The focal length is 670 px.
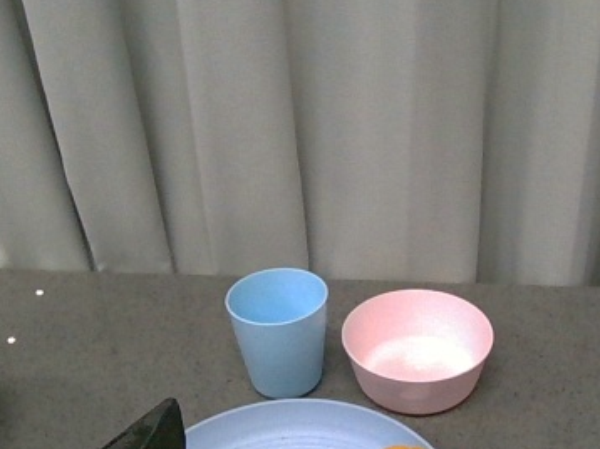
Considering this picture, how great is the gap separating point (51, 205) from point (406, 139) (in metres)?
0.363

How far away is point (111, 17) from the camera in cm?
60.1

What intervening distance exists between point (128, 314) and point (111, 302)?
0.100 feet

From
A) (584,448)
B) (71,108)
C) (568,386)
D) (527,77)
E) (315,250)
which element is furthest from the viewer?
(315,250)

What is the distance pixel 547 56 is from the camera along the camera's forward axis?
1.827ft

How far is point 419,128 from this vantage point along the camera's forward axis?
23.08 inches

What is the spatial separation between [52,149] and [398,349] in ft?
1.258

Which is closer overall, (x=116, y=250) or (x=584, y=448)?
(x=584, y=448)

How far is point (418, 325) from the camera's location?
57.4 centimetres

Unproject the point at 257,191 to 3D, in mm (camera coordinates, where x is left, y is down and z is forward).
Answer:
(39, -30, 651)

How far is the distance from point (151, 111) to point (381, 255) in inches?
10.20

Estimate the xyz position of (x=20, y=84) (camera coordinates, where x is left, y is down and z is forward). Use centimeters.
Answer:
(24.8, -12.5, 64.7)

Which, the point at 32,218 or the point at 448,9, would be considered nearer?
the point at 448,9

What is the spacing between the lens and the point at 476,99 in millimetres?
588

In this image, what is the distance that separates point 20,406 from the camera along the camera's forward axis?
55.4cm

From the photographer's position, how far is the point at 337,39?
22.79 inches

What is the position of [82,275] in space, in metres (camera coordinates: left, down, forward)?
(0.224, 0.055, 0.730)

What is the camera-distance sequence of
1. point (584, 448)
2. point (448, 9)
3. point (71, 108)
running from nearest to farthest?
point (584, 448) < point (448, 9) < point (71, 108)

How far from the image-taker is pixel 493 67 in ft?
1.934

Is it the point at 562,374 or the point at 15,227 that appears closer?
the point at 562,374

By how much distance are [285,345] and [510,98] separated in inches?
12.01

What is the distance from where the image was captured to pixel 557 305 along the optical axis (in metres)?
0.612

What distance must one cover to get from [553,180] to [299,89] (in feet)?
0.819
